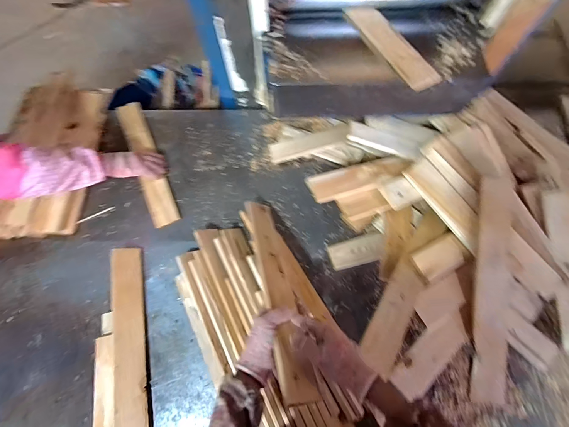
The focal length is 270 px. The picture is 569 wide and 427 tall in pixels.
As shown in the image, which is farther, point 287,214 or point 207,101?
point 207,101

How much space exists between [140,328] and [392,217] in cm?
71.0

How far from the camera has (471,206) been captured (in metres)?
0.660

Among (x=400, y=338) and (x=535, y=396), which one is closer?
(x=400, y=338)

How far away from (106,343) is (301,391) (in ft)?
1.704

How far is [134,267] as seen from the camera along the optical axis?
0.739 m

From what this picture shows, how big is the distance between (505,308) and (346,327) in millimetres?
372

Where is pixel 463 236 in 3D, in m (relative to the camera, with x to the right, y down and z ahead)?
(0.427, 0.055, 0.649)

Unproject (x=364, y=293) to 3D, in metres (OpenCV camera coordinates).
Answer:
(0.213, 0.214, 0.725)

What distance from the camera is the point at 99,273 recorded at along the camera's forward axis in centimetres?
75.0

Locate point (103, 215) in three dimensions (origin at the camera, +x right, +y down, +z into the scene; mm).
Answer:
(-554, 6, 830)

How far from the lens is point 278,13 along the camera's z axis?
2.431 feet

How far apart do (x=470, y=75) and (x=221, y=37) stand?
0.636 m

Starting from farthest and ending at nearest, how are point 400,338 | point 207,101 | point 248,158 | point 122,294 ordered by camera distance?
point 207,101
point 248,158
point 122,294
point 400,338

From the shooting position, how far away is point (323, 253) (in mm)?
760

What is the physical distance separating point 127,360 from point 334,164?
0.764m

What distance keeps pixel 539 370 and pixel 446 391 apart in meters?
0.221

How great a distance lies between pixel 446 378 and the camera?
2.115ft

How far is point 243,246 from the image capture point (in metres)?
0.760

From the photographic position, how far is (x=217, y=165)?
0.885 m

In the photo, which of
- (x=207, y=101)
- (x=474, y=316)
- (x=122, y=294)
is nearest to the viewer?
(x=474, y=316)

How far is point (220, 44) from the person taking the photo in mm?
743

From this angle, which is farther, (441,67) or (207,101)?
(207,101)
